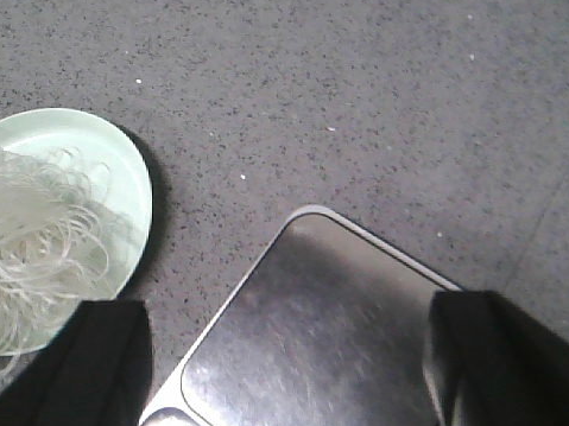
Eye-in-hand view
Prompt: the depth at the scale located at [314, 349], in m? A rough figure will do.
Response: 0.34 m.

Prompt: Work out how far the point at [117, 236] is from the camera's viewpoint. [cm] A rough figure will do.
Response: 42 cm.

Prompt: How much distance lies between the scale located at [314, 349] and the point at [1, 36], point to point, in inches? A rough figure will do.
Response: 15 in.

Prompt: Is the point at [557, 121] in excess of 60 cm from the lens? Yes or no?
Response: No.

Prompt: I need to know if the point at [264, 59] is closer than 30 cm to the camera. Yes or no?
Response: No.

